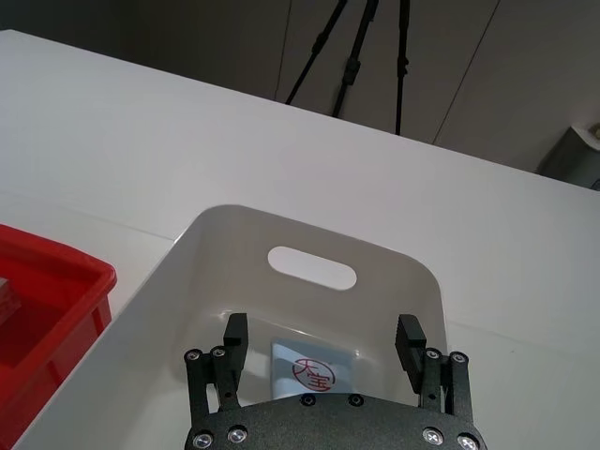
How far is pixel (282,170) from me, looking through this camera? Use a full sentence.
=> Along the camera's viewing axis, pixel (282,170) is 57.7cm out.
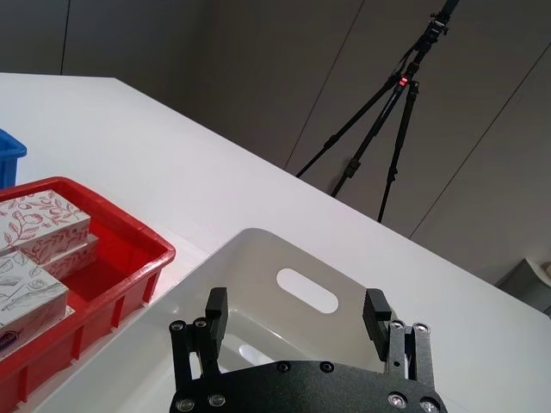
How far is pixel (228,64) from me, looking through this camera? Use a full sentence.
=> Along the camera's viewing axis, pixel (228,64) is 163.7cm out.
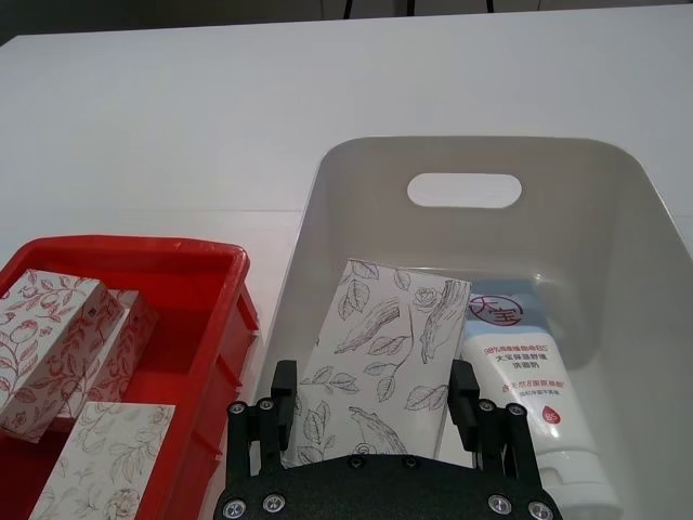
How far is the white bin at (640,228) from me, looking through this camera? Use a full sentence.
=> Along the camera's viewing axis, the white bin at (640,228) is 26.0cm out.
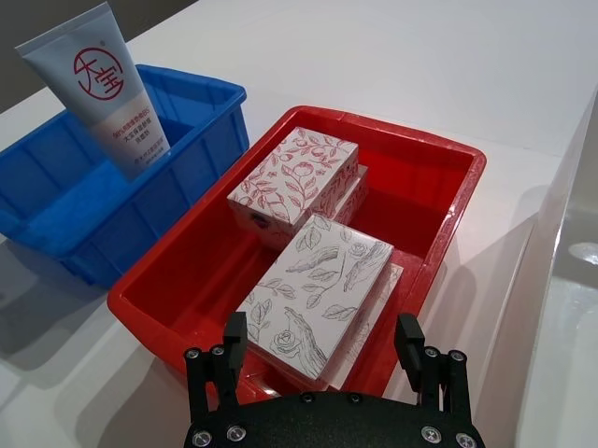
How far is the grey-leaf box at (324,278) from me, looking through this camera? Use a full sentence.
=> Along the camera's viewing axis, the grey-leaf box at (324,278) is 24.7cm out.
